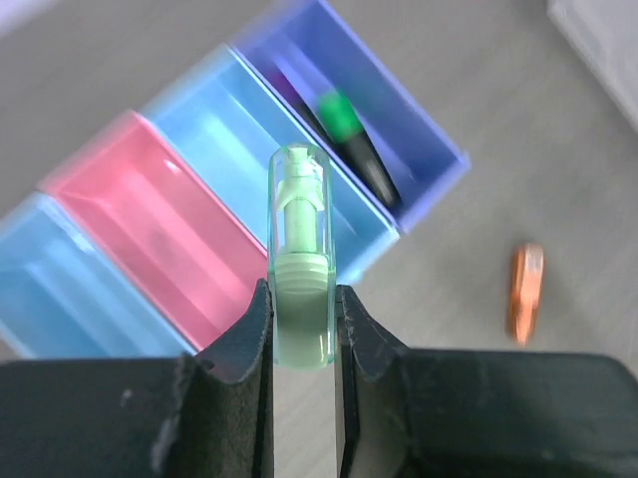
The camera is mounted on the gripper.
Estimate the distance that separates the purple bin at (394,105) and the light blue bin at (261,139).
Around 0.113 meters
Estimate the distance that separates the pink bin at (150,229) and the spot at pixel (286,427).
Around 0.198 meters
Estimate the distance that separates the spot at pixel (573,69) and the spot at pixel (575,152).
Around 0.087 meters
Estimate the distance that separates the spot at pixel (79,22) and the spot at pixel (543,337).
Around 0.496 meters
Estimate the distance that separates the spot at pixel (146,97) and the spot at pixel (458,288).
Around 0.319 meters
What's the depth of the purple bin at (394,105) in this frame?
Around 0.299 meters
